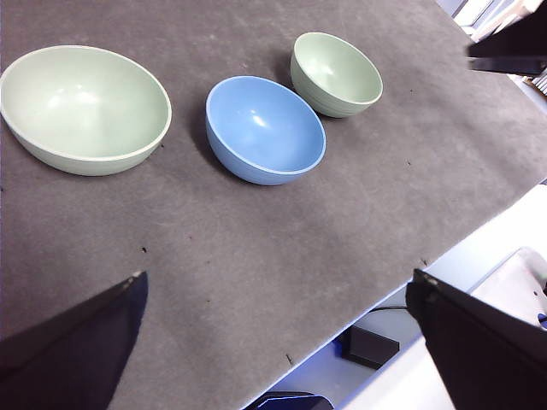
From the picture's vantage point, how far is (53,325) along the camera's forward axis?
7.8 cm

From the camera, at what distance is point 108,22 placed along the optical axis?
0.486m

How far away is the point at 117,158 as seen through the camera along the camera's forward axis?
32.2cm

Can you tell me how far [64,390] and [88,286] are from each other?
0.908ft

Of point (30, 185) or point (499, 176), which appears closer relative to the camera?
point (30, 185)

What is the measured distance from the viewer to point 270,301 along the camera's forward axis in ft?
1.203

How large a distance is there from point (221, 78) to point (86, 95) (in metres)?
0.180

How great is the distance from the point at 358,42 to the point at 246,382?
2.041 ft

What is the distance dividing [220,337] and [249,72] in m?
0.370

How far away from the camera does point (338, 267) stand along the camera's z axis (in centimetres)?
41.9

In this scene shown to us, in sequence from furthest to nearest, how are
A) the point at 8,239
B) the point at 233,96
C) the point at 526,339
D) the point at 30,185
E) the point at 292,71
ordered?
1. the point at 292,71
2. the point at 233,96
3. the point at 30,185
4. the point at 8,239
5. the point at 526,339

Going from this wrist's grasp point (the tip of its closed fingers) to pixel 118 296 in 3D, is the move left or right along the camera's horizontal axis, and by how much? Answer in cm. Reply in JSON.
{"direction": "left", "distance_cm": 3.9}

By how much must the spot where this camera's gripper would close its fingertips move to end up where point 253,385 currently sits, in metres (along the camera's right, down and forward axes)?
(-0.021, 0.121, 0.187)

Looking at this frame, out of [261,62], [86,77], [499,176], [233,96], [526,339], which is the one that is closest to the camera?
[526,339]

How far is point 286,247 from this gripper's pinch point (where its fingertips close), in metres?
0.276

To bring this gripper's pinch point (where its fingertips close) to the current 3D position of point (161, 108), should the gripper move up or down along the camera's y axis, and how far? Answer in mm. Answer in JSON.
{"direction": "up", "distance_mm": 121}

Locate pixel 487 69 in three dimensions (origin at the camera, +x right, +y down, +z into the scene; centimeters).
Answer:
(16.0, -10.5, 30.0)

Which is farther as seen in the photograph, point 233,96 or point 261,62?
point 261,62

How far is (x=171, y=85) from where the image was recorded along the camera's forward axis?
47.1 cm

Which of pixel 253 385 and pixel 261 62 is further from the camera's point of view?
pixel 261 62

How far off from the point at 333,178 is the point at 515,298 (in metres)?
0.308

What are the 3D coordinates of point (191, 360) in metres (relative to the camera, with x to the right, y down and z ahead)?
(-0.071, 0.125, 0.312)

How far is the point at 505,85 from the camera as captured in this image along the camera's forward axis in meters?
0.874

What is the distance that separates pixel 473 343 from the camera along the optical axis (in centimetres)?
8.4

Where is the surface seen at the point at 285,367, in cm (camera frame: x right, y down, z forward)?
(0.5, 14.1, 33.8)

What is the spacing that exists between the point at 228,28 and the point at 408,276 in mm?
432

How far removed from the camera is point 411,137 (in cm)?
61.5
